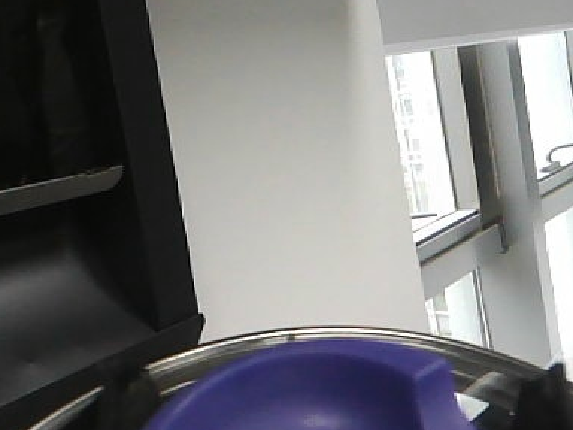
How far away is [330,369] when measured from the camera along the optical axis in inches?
3.79

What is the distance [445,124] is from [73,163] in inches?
51.59

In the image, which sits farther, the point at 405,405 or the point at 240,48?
the point at 240,48

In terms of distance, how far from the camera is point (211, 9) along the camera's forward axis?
22.53 inches

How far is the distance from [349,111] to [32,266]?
36.4cm

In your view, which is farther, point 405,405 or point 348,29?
point 348,29

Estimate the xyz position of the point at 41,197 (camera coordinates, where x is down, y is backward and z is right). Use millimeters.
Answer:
(-9, -399, -129)

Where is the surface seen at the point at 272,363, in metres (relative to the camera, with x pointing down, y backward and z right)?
(0.020, -0.097, -0.002)

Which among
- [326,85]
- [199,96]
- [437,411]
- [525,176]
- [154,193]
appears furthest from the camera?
[525,176]

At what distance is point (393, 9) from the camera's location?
3.145ft

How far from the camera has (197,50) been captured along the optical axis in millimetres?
563

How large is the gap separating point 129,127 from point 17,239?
92 mm

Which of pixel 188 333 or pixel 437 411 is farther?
pixel 188 333

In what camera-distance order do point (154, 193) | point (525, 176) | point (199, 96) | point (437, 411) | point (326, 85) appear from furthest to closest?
point (525, 176), point (326, 85), point (199, 96), point (154, 193), point (437, 411)

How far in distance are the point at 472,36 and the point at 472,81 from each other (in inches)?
19.92

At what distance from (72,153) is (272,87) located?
0.232 meters

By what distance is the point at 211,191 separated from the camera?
0.574 meters

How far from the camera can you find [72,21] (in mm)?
420

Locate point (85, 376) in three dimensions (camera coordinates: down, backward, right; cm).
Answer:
(8.9, -41.6, -11.0)

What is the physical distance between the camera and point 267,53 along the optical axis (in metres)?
0.620

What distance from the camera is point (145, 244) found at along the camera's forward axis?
0.442m

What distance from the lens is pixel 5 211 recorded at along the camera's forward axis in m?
0.386

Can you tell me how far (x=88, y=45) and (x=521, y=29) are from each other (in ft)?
3.347
